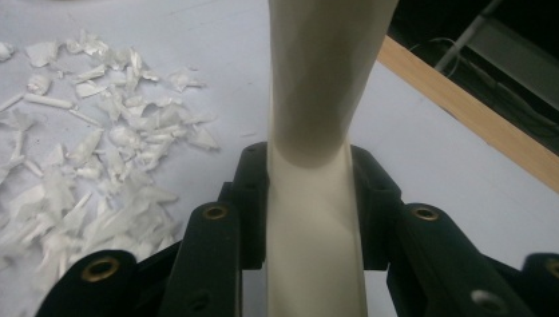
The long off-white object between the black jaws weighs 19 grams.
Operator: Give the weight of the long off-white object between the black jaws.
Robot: The long off-white object weighs 19 grams.
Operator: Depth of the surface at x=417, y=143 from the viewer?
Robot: 27 cm.
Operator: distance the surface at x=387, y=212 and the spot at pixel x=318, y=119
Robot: 3 cm.
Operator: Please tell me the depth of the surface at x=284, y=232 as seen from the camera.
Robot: 8 cm.
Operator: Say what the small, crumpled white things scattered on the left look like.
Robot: They look like small crumpled scraps of thin white paper or plastic.
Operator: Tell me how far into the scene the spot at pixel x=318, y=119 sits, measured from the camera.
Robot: 8 cm.
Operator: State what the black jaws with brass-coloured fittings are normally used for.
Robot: They are gripper jaws, normally used for grasping and holding objects.
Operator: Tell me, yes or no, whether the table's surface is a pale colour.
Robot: Yes, it is pale.
